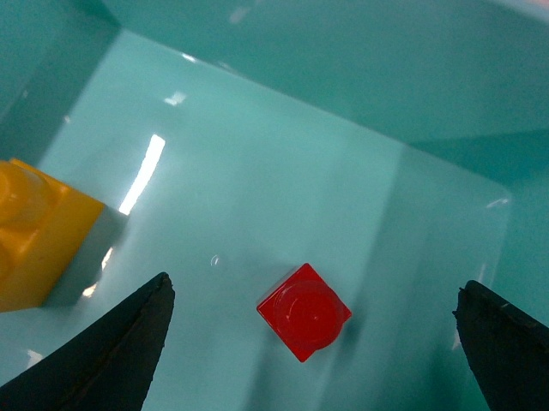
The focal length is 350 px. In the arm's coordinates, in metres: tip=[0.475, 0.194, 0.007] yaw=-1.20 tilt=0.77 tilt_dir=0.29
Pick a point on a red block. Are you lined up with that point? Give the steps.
Red block: at (304, 312)
Going straight down, the gripper lands at: (297, 293)
Gap right in the picture ≈ 0.002 m
Gap up in the picture ≈ -0.007 m
Picture right, in the arm's axes = (cos(yaw), sin(yaw)) = (cos(-1.20), sin(-1.20)) = (0.362, -0.932)
Picture up, in the arm's axes = (-sin(yaw), cos(yaw)) = (0.932, 0.362)
Move = gap right * picture right + gap up * picture up = 0.002 * (0.362, -0.932) + (-0.007) * (0.932, 0.362) = (-0.006, -0.004) m
New position = tip + move = (0.475, 0.194) + (-0.006, -0.004) = (0.469, 0.190) m
Distance to move = sqrt((-0.006)^2 + (-0.004)^2) = 0.007 m
Lined up (within 0.02 m)? 0.007 < 0.02, so yes
